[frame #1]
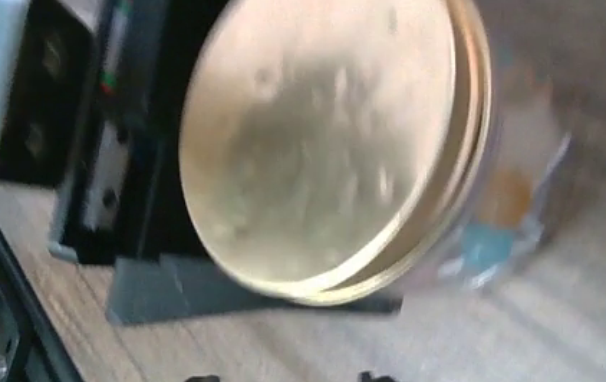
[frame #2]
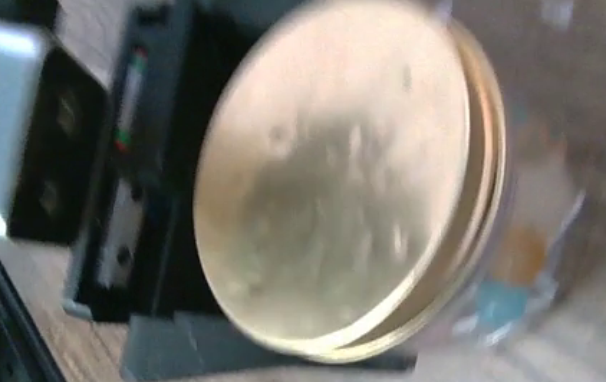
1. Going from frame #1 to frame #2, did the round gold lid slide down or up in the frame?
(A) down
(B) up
A
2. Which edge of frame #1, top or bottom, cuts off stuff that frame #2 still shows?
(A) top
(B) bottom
A
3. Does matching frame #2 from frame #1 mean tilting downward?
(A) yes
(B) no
B
